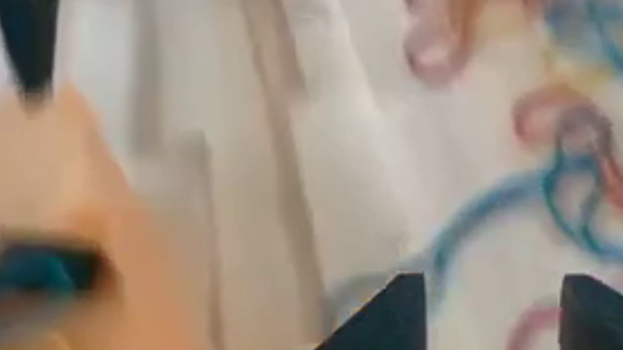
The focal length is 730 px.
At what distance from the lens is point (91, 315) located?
1.072 ft

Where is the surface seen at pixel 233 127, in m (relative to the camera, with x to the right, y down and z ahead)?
(-0.038, -0.024, 0.388)

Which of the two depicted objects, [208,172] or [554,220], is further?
[208,172]

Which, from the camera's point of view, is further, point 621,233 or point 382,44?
point 382,44

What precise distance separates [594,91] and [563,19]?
0.06 meters

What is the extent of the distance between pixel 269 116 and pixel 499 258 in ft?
0.51

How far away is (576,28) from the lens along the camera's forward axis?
352 millimetres

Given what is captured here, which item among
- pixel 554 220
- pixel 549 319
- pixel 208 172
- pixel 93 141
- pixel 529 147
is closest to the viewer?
pixel 549 319

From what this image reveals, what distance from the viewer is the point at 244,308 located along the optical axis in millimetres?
303

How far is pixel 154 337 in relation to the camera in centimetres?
30.7

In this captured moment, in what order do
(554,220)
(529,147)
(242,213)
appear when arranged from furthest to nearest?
(242,213) > (529,147) > (554,220)

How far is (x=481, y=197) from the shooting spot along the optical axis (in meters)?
0.30

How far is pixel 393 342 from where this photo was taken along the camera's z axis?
80mm

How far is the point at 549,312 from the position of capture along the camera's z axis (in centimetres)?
25.1

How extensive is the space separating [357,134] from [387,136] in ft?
0.05

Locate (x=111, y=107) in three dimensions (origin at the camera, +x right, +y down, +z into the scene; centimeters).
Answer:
(-11.1, -3.9, 43.9)

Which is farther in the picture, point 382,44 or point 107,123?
point 107,123

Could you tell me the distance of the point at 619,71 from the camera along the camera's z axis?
321 mm

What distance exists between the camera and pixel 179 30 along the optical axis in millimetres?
474

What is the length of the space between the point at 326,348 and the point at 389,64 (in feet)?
1.03

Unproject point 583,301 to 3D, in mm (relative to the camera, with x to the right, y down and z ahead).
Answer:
(35, 17, 91)

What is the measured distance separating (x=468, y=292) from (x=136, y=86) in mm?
255

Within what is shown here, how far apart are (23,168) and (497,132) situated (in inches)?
9.94
